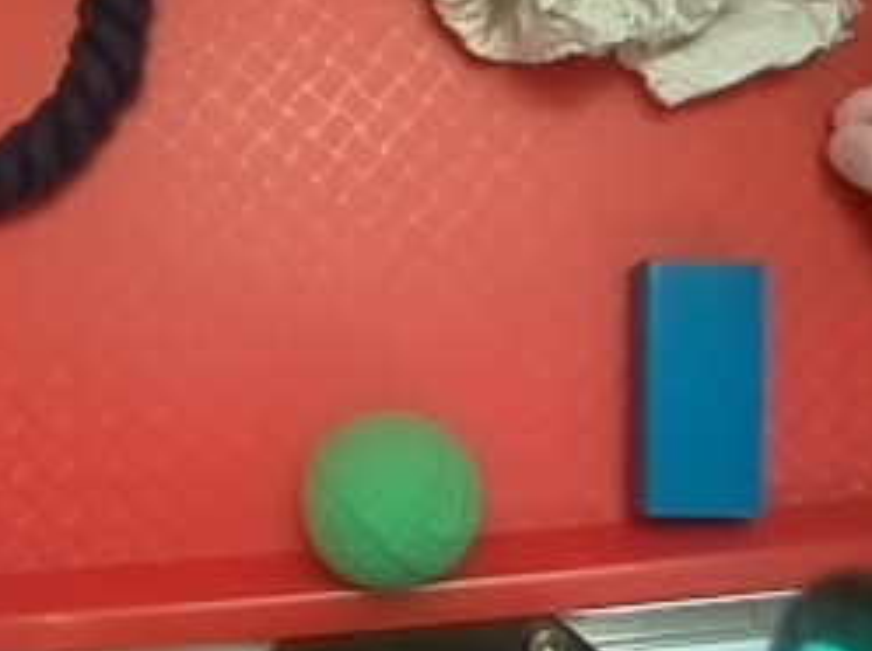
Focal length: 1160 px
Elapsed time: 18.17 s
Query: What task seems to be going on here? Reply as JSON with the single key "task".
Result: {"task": "picking or sorting objects in a red tray"}
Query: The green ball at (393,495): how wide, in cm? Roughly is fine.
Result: 4
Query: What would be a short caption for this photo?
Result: Assorted objects in a red tray
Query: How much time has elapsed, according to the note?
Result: The elapsed time is 18.17 s.
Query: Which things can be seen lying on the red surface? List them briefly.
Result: Green ball, blue block, crumpled white paper, dark rope
